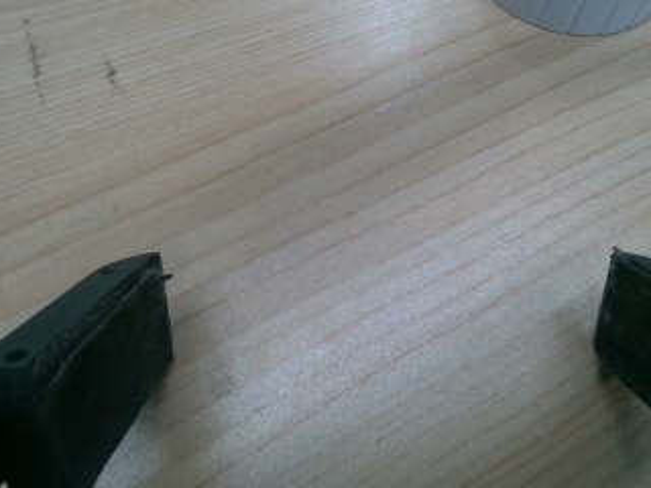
Which lies at a shorter distance from the camera: point x=647, y=362 or point x=369, y=171?
[A] point x=647, y=362
[B] point x=369, y=171
A
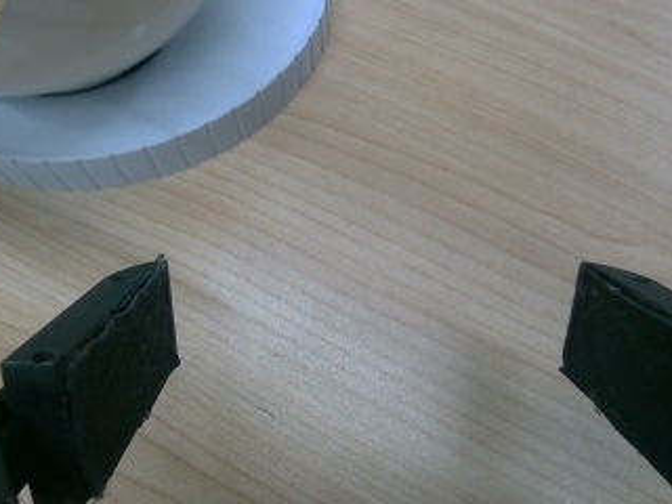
Which lies at a shorter distance from the camera: point x=614, y=141 or point x=547, y=282?
[A] point x=614, y=141
[B] point x=547, y=282
B
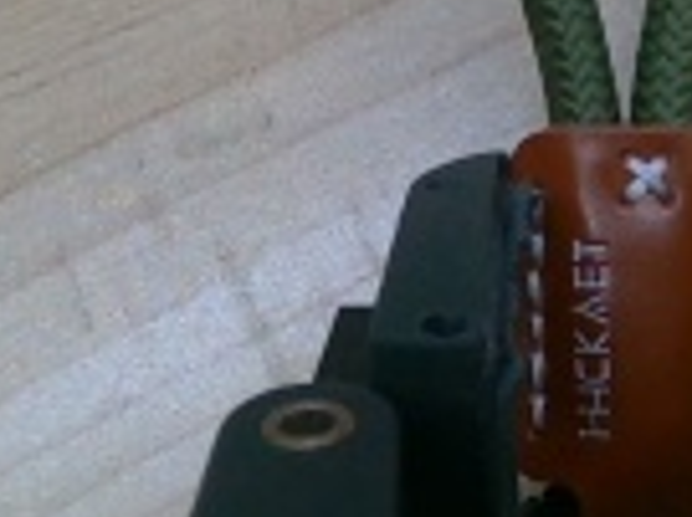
Which lies at a shorter distance from the camera: point x=422, y=273 or point x=289, y=197?
[A] point x=289, y=197
[B] point x=422, y=273
B
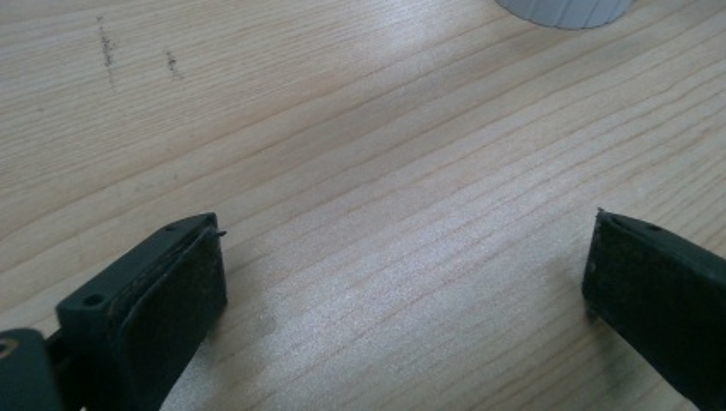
Which lies at a shorter distance from the camera: point x=497, y=351 or point x=437, y=76?
[A] point x=437, y=76
[B] point x=497, y=351
B
